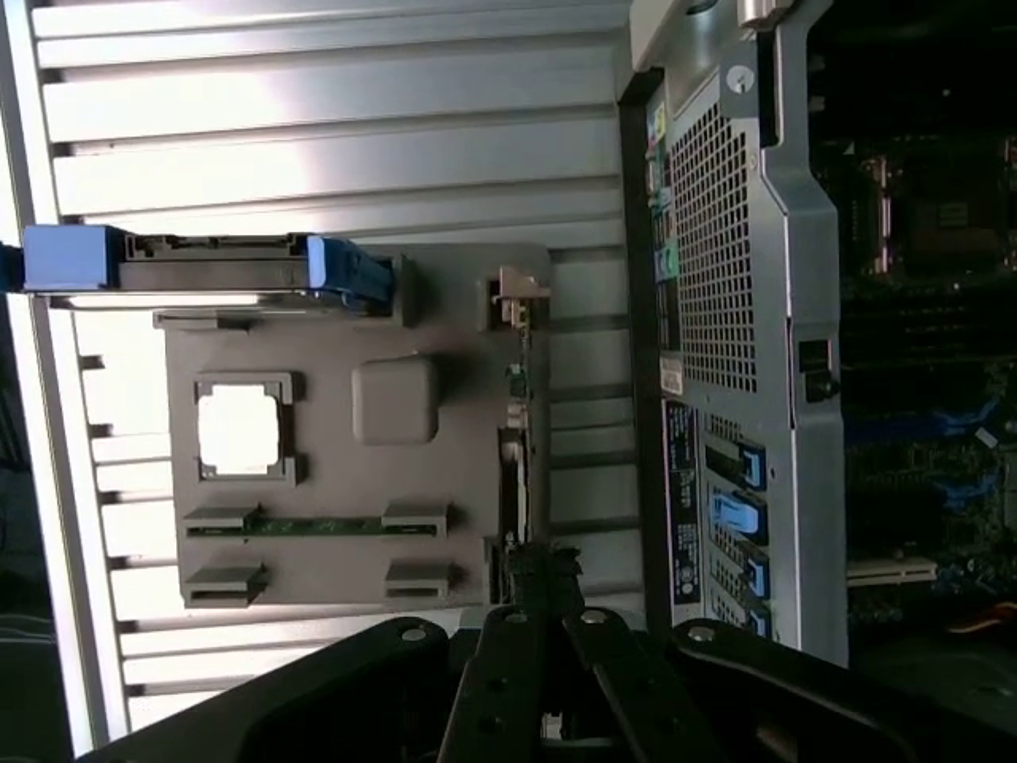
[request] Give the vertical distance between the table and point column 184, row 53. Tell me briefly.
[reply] It's 0 millimetres up.
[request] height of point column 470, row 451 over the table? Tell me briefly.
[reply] It's 0 millimetres up.
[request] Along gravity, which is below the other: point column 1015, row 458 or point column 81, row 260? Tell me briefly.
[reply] It's point column 1015, row 458.
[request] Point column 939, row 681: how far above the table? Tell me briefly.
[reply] Its height is 61 millimetres.
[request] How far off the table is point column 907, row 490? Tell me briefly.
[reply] Its height is 15 millimetres.
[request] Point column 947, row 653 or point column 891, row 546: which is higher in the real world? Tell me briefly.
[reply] Point column 947, row 653 is higher.
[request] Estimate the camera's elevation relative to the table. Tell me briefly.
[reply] It's 361 millimetres up.
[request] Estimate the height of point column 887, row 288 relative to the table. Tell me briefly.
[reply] Its height is 17 millimetres.
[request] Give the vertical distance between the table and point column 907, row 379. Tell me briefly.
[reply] It's 15 millimetres up.
